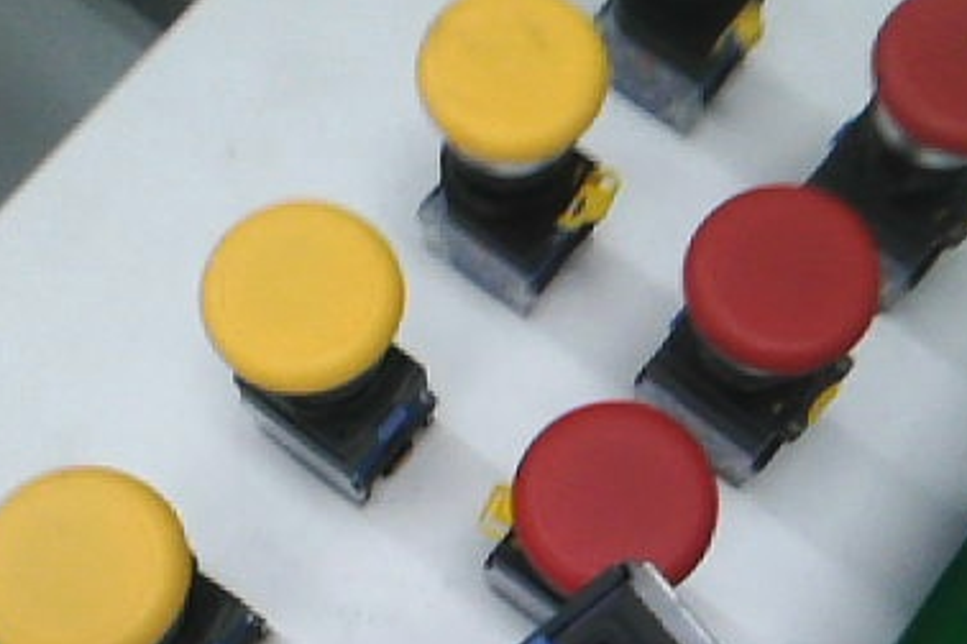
Input: To crop this photo so the red mushroom-cap button at [965, 62] stays in but the yellow mushroom-head button at [515, 62] is cut off, which side should I trim from, left or right?
Output: Left
Input: If the red mushroom-cap button at [965, 62] is tapped gently on its right side as the camera sees it, so it shifts a bit, are the yellow mushroom-head button at [515, 62] and the red mushroom-cap button at [965, 62] further apart or closer together afterwards?
Output: Closer together
